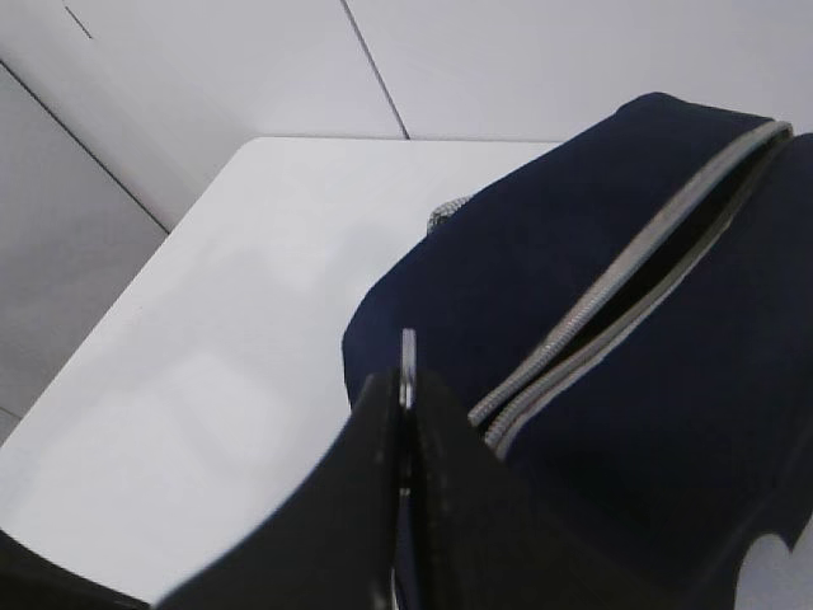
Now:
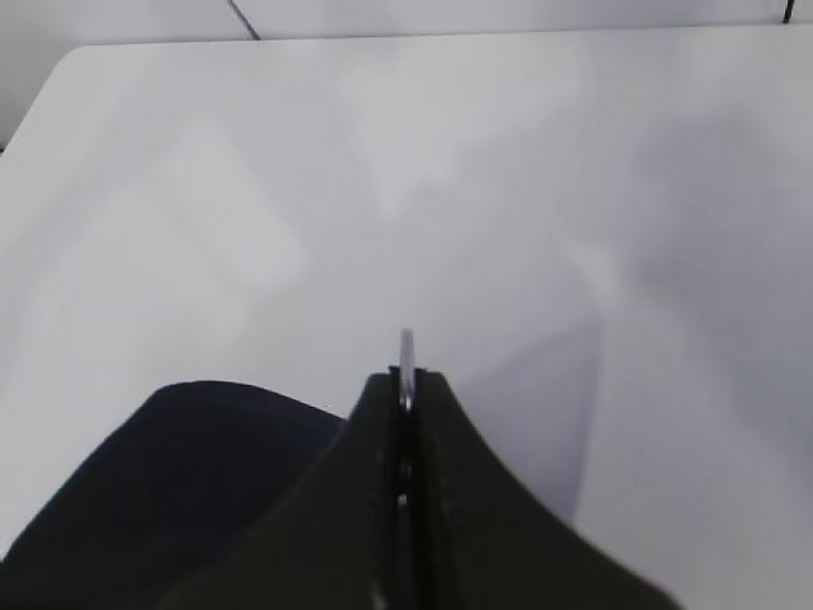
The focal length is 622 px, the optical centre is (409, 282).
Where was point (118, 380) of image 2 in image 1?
[280, 388]
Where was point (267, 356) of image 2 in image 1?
hidden
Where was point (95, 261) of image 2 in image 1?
[269, 295]
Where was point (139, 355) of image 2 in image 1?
[299, 369]
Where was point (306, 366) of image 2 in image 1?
hidden
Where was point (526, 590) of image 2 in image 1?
on the gripper
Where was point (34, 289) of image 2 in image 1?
[215, 314]
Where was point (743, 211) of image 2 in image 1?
out of view
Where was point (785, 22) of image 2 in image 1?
out of view
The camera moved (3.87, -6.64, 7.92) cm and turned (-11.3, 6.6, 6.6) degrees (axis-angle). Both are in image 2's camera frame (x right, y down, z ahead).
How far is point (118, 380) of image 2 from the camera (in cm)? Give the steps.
Same point in image 1: (280, 388)
Lens distortion: small
With the camera's turn undone = (280, 388) rotated by (11.3, -6.6, -6.6) degrees = (212, 284)
Parallax in y = 284 - 380 = -96 px
Pixels from centre = 284 - 282 = 2 px
Depth = (focal length * move down - pixels from centre * move ahead) / parallax = (622 * (-6.64) - 2 * 7.92) / (-96) = (-4130.08 - 15.84) / (-96) = -4145.92 / (-96) = 43.2 cm
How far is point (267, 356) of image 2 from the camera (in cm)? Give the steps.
Same point in image 1: hidden, so can't triangulate
Depth by eye ≈ 39.9 cm
